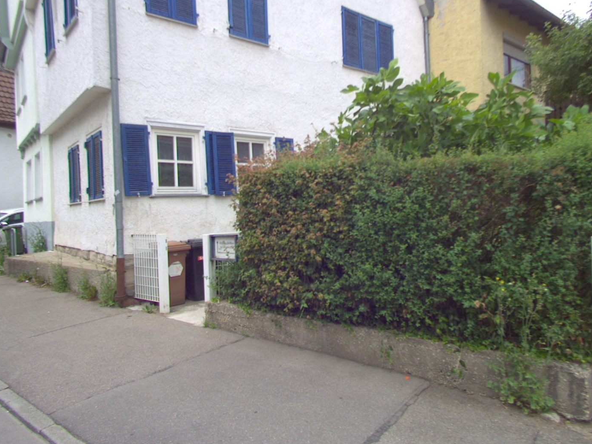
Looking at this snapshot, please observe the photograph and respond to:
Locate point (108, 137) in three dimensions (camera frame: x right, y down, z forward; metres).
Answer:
(-2.80, -1.23, 6.27)

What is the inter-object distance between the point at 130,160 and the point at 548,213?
17.6 feet

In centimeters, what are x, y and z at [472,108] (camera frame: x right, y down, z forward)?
(158, -99, 386)

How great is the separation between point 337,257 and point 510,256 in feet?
4.72

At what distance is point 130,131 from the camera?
6.24 m

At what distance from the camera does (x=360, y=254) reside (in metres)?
3.63

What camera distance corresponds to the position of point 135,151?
6.30m

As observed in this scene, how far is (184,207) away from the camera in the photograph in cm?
684

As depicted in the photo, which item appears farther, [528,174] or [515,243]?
[515,243]

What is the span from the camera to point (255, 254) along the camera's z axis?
4.46 metres

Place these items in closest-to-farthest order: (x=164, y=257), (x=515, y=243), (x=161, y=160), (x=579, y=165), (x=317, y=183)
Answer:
(x=579, y=165) < (x=515, y=243) < (x=317, y=183) < (x=164, y=257) < (x=161, y=160)

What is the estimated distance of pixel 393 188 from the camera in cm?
339

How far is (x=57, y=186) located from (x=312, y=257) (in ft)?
26.3

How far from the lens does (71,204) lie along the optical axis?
8.33 m

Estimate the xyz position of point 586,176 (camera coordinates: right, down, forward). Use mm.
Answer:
(1852, -285, 2778)

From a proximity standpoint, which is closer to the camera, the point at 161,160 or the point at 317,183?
the point at 317,183

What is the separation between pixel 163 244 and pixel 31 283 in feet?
13.7

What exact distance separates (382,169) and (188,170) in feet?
14.2

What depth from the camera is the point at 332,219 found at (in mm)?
3758

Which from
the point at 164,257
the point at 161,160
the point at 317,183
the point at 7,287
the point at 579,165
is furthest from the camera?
the point at 7,287

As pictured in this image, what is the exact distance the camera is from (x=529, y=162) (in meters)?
2.94

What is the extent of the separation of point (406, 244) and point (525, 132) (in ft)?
4.48

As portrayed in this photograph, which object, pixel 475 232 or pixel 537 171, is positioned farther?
pixel 475 232
